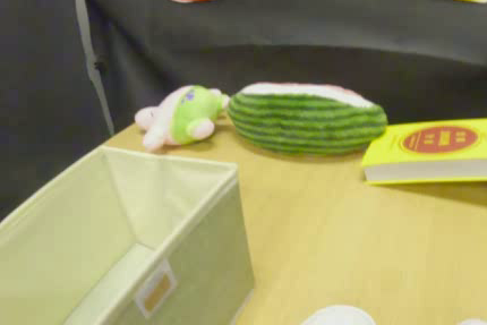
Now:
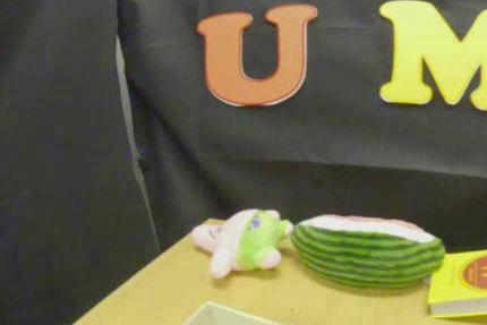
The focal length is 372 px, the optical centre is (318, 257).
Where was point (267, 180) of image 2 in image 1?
[215, 67]
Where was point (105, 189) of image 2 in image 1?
[61, 94]
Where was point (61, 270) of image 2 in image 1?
[19, 175]
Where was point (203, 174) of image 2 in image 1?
[155, 68]
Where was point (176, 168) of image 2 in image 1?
[130, 65]
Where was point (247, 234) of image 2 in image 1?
[181, 107]
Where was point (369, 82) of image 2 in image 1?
out of view
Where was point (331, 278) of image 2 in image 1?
[262, 144]
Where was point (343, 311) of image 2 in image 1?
[270, 180]
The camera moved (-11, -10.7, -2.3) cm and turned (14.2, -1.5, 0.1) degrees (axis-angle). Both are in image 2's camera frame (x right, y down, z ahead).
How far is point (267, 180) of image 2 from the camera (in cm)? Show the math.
Same point in image 1: (215, 67)
Lens distortion: too large to triangulate
Depth by eye ≈ 97.7 cm
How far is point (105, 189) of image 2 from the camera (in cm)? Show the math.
Same point in image 1: (61, 94)
Lens distortion: too large to triangulate
Depth by eye ≈ 96.2 cm
